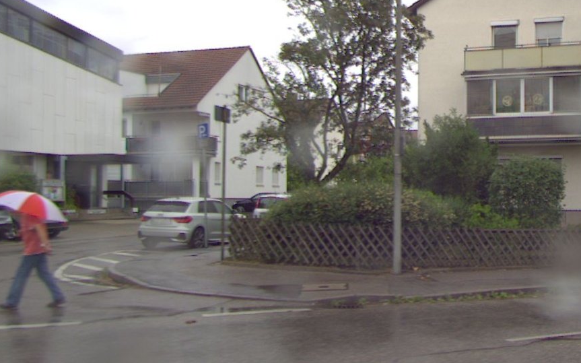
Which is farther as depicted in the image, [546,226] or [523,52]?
[523,52]

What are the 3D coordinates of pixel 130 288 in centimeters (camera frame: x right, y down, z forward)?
(-250, 166, 1144)

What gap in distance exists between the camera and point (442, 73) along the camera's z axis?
1065 inches

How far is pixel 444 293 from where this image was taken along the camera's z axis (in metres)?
10.5

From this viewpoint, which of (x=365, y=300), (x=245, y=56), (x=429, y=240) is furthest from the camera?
(x=245, y=56)

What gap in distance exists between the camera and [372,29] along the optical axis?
14.2 m

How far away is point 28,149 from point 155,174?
14.9 meters

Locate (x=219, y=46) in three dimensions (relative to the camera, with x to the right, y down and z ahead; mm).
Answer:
(-4957, -9445, 50156)

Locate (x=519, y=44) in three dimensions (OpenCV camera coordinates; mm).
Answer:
(8785, -5107, 24470)

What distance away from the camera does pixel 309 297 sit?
10.4 m

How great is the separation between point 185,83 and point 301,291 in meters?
36.8

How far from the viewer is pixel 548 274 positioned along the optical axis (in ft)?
38.6

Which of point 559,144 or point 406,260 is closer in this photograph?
point 406,260

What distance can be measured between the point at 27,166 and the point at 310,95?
19798mm

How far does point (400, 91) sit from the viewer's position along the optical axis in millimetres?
14808

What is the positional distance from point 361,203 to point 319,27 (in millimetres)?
5377

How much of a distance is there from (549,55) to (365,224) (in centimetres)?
1493

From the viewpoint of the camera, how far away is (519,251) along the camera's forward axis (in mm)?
13406

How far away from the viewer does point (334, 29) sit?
14.4 meters

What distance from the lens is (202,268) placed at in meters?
12.8

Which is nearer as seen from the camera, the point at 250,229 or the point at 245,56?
the point at 250,229

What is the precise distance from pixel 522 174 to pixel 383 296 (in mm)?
6397

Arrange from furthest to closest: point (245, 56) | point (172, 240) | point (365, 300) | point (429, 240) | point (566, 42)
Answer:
1. point (245, 56)
2. point (566, 42)
3. point (172, 240)
4. point (429, 240)
5. point (365, 300)
